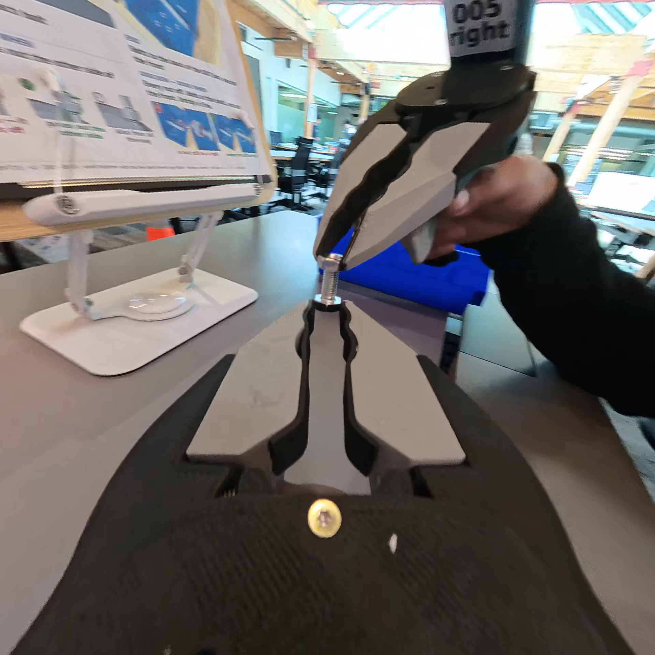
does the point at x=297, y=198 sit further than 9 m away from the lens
nope
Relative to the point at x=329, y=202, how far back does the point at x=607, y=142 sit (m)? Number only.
4.79
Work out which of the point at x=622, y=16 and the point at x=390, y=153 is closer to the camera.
point at x=390, y=153
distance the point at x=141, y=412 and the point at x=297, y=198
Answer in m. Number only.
4.54
